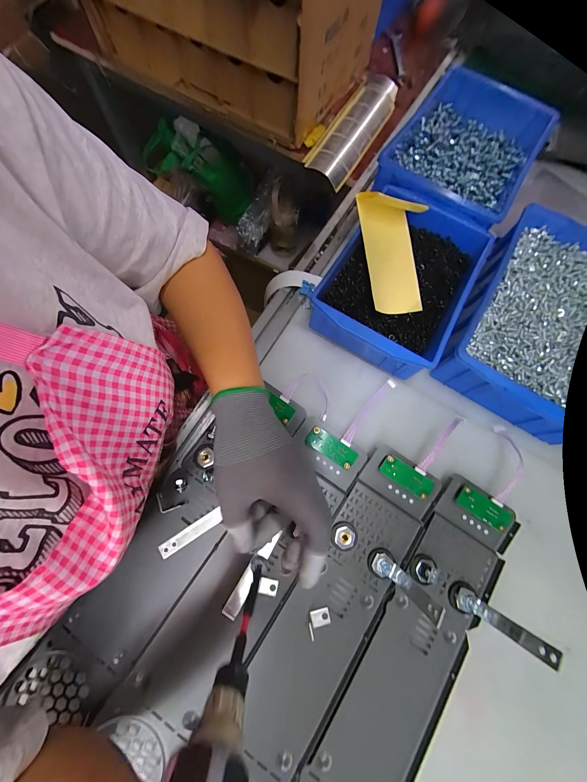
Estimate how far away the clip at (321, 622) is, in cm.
30.1
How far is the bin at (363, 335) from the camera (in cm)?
39.6
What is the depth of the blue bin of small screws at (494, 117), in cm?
44.9
